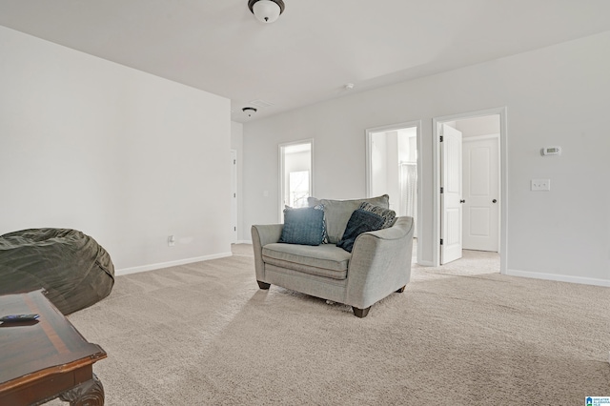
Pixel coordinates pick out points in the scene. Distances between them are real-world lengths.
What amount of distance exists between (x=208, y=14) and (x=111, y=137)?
6.48 ft

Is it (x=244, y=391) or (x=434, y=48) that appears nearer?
(x=244, y=391)

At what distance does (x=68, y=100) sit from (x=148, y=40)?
3.74 feet

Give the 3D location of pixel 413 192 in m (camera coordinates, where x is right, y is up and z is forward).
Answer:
(2.78, 0.28, 7.82)

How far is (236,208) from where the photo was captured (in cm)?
651

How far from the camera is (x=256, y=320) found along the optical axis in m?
2.30

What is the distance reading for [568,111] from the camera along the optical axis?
132 inches

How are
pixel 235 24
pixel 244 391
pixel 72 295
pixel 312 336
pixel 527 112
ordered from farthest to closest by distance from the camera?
pixel 527 112 > pixel 235 24 > pixel 72 295 > pixel 312 336 > pixel 244 391

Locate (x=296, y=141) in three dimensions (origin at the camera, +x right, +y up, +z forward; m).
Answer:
(-0.15, 1.16, 5.72)

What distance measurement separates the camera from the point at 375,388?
57.8 inches

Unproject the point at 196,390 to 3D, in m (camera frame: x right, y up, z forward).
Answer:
(-0.52, -0.89, 1.45)

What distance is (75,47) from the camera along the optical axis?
337 centimetres

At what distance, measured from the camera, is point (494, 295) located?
9.53 feet

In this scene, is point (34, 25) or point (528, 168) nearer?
point (34, 25)

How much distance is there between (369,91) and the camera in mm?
4785

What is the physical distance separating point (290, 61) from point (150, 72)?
1.91 m

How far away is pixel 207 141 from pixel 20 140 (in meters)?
2.21

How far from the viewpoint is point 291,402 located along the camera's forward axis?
1360mm

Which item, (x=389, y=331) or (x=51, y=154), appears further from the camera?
(x=51, y=154)

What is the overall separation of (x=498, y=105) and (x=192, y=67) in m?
3.85

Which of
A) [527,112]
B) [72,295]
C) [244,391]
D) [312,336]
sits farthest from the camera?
[527,112]

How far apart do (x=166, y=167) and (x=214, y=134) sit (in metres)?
1.00

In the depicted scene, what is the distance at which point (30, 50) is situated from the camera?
3.13 meters
